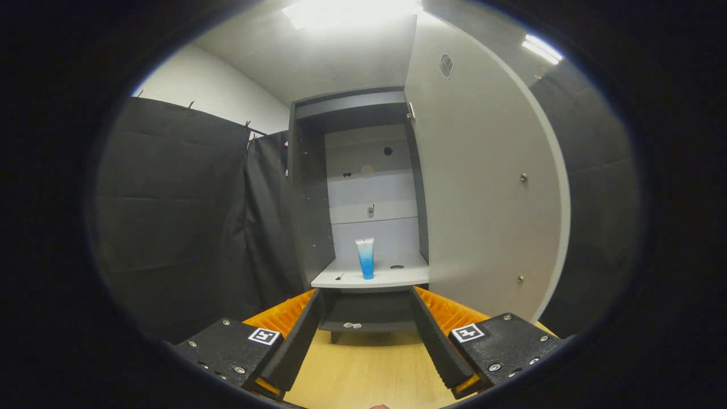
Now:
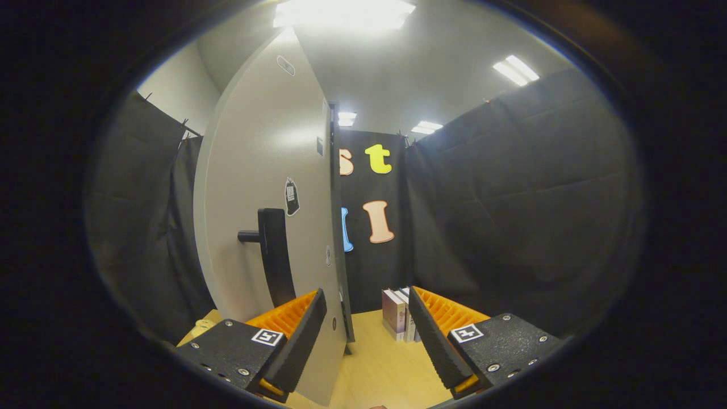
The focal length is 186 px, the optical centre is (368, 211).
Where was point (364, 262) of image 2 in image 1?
hidden
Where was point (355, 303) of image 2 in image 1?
hidden
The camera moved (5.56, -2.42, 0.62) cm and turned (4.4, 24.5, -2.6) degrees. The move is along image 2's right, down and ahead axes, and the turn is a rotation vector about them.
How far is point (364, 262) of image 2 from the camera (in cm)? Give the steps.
Same point in image 1: hidden, so can't triangulate
Depth by eye ≈ 112.5 cm
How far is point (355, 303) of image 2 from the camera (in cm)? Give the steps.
Same point in image 1: hidden, so can't triangulate
Depth by eye ≈ 105.9 cm
